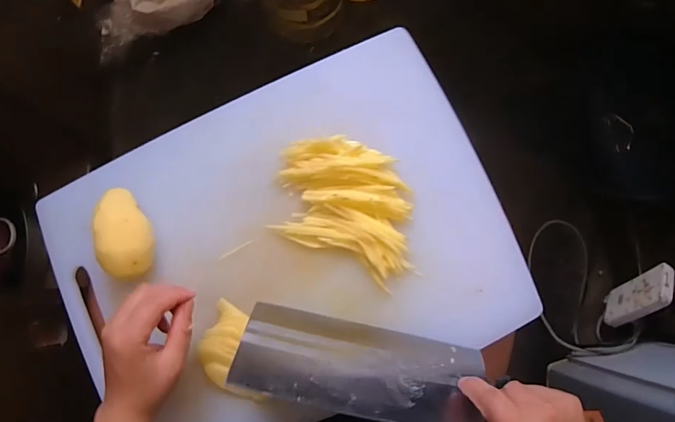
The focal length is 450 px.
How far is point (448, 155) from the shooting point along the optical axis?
41.9cm

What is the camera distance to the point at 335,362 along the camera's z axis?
1.100 ft

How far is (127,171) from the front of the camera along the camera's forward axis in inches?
16.41

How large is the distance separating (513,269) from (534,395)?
139 millimetres

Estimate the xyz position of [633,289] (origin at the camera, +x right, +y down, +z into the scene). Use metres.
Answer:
(0.554, 0.149, 0.699)

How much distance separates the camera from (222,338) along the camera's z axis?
1.286 ft

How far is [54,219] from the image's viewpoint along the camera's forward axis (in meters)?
0.41

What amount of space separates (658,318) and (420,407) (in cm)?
65.6

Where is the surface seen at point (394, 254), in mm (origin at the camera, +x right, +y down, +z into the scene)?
(51, 39, 398)

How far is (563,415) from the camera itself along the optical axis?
274 millimetres

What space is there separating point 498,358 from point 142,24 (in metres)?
0.84

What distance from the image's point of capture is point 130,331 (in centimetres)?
30.0

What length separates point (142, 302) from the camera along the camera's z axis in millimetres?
313

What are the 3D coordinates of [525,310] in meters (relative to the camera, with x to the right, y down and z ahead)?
(0.181, 0.094, 0.398)

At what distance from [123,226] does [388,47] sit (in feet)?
1.00

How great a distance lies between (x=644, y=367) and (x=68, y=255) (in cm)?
80.4

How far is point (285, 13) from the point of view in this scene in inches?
29.36
